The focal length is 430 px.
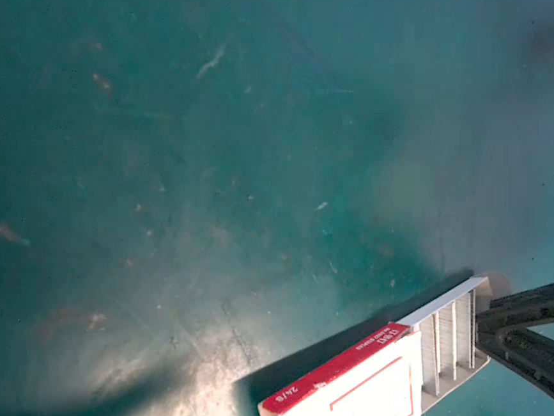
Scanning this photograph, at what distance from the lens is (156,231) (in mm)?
113

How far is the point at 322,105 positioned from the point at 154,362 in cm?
8.9

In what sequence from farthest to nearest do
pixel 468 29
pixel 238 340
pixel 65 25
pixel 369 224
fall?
pixel 468 29 → pixel 369 224 → pixel 238 340 → pixel 65 25

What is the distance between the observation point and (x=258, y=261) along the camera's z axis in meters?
0.13

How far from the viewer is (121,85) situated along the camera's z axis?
0.355 feet

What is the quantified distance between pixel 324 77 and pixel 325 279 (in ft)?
0.20

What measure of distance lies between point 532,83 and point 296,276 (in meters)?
0.16

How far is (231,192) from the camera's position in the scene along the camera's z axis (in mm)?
125

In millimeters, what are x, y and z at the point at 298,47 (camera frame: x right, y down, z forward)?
(7, -43, 137)

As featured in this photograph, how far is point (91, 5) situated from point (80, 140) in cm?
2.7

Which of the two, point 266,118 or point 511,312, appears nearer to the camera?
point 266,118

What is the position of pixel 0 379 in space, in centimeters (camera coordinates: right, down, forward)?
(-6.2, 3.6, 9.3)

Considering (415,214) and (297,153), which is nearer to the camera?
(297,153)

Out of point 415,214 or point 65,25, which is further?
point 415,214

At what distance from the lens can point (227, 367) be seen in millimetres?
125

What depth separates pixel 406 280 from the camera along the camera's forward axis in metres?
0.17

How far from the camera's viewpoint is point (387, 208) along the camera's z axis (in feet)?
0.53

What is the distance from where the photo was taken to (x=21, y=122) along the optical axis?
0.10 metres

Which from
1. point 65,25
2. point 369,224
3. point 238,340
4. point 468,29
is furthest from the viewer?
point 468,29

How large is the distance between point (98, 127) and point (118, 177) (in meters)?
0.01

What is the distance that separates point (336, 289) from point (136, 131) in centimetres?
8.1

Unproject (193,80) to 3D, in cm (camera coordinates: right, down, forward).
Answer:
(-2.2, -2.9, 11.8)

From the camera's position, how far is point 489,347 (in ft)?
0.61
